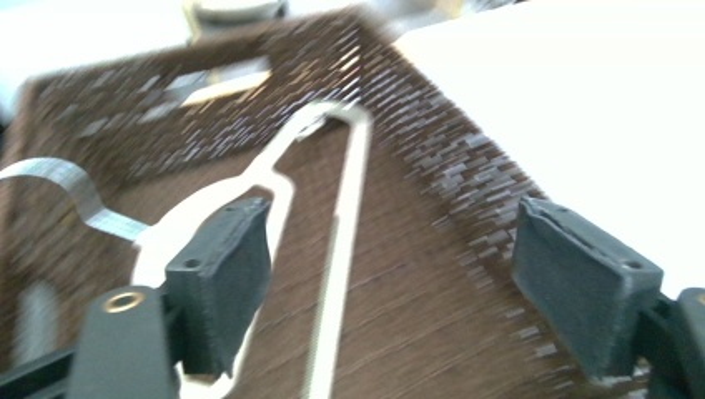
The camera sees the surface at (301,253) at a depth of 0.295 m.
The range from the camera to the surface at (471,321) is 0.257 m.
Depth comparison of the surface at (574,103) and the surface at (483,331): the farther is the surface at (574,103).
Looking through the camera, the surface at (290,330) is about 0.259 m away.
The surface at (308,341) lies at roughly 0.254 m from the camera.
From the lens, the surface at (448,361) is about 0.242 m away.
